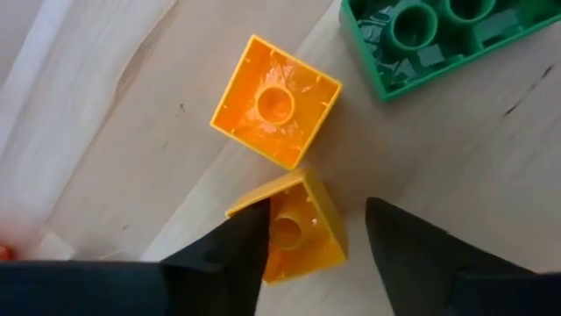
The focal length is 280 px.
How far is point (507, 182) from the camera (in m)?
0.106
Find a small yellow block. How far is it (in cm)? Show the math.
Position in the image: (281, 95)
Opposite edges: (230, 78), (318, 128)
Size in the image = √((318 − 230)² + (128 − 78)²) = 101 px
Actual size ≈ 3.1 cm
Distance from the camera = focal length × actual size / size in the image = 280 × 3.1 / 101 = 8.6 cm
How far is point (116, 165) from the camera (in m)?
0.124
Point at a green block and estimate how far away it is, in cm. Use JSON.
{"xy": [414, 39], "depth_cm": 9.2}
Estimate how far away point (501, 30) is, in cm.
8.4
